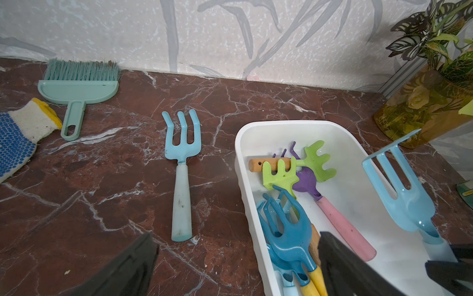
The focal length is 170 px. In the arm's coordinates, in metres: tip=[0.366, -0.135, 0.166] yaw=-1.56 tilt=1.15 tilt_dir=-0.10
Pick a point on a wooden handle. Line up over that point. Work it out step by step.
Wooden handle: at (255, 164)
Going straight down, the gripper lands at: (207, 267)
Error right in the image ≈ 0.064 m
Error up in the image ≈ 0.134 m
Image right, in the arm's axes = (cos(yaw), sin(yaw)) = (cos(-1.56), sin(-1.56)) = (0.011, -1.000)
Image up, in the arm's axes = (-sin(yaw), cos(yaw)) = (1.000, 0.011)
Move = error right × image right + error up × image up = 0.064 × (0.011, -1.000) + 0.134 × (1.000, 0.011) = (0.135, -0.063) m
Target = tip + move = (0.366, -0.135) + (0.135, -0.063) = (0.501, -0.198) m
Distance to move = √(0.135² + (-0.063)²) = 0.149 m
Already lined up (within 0.02 m)? 0.149 ≥ 0.02, so no
